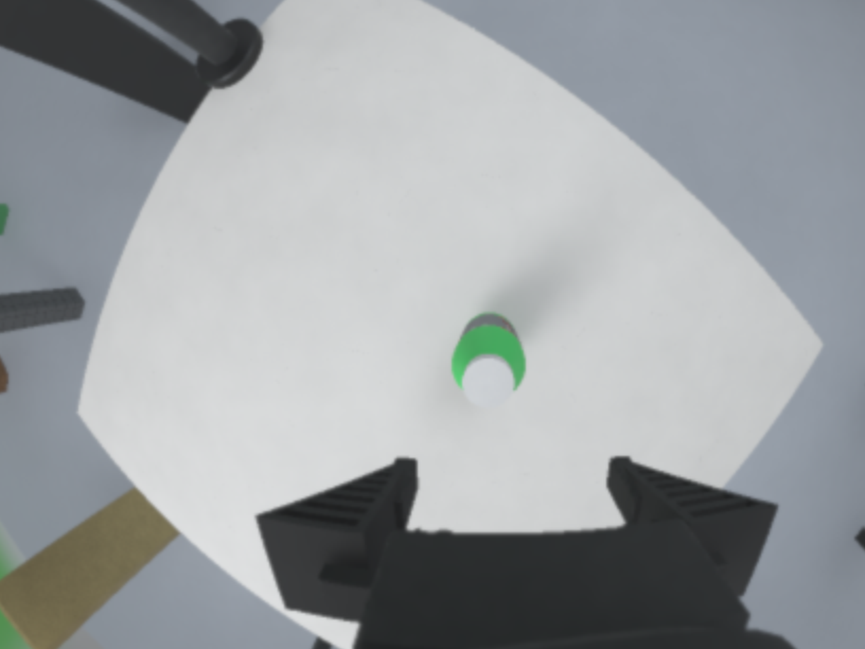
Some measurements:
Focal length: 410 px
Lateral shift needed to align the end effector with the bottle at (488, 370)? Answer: Roughly 0.8 centimetres to the left.
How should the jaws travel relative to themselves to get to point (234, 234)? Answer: You'd move 27.8 centimetres to the left, 10.7 centimetres up and 26.1 centimetres forward.
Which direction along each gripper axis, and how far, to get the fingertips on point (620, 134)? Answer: Go 12.2 centimetres to the right, 19.8 centimetres up and 25.7 centimetres forward.
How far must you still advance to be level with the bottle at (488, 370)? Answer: It's 10.8 centimetres.
